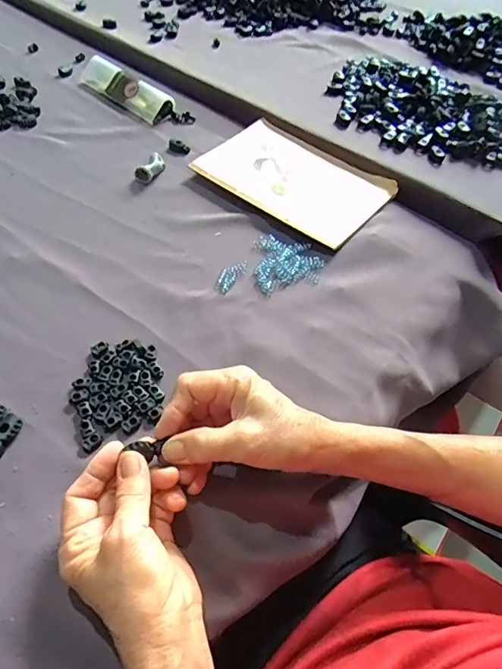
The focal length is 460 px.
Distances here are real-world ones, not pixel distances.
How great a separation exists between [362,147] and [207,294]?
0.298m

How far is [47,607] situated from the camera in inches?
10.98

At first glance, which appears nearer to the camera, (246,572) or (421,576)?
(246,572)

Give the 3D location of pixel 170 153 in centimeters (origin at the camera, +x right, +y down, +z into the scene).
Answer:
(-10.2, -23.1, 58.2)

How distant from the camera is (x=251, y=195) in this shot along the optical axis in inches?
20.36

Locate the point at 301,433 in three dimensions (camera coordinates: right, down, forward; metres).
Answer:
(0.032, 0.064, 0.294)

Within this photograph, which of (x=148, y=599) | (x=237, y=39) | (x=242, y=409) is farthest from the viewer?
(x=237, y=39)

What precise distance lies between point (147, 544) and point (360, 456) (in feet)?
0.480

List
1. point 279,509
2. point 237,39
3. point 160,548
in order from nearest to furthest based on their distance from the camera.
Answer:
1. point 160,548
2. point 279,509
3. point 237,39

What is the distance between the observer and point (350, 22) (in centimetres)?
80.3

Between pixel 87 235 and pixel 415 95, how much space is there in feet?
1.526

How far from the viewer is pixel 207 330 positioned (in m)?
0.415

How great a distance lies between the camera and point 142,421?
14.11 inches

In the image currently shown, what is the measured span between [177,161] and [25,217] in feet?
0.636

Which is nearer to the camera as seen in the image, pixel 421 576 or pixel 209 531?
pixel 209 531

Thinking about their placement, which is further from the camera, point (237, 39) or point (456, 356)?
point (237, 39)

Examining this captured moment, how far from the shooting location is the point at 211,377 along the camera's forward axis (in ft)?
1.001

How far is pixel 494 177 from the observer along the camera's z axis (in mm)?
544

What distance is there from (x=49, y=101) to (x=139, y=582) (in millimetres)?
640

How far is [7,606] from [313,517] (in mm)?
208

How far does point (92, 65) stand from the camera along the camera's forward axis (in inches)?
26.45

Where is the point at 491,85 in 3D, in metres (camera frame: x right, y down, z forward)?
(0.357, -0.371, 0.678)

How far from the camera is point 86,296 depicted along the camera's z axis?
0.433 m
